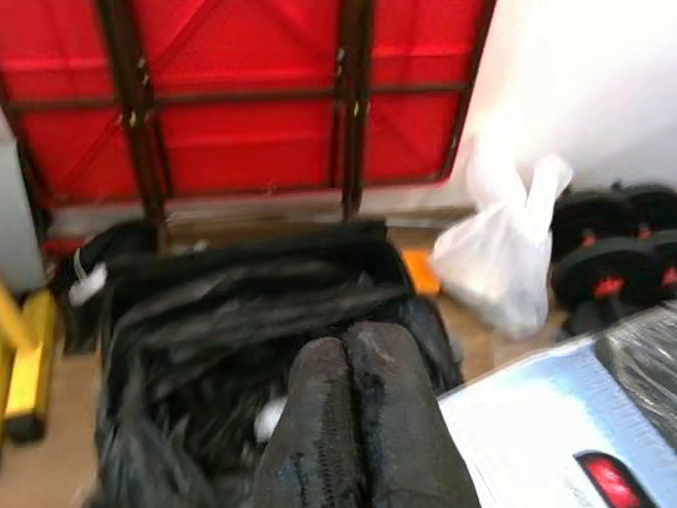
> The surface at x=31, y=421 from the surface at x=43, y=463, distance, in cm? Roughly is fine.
8 centimetres.
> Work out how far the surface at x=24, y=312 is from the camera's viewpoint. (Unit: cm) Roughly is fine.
103 centimetres.
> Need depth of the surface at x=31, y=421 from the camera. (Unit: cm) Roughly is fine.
88 centimetres.
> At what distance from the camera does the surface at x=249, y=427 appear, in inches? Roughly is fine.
33 inches.
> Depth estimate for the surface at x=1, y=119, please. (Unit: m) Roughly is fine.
0.95 metres.
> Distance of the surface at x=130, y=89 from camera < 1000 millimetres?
Yes.
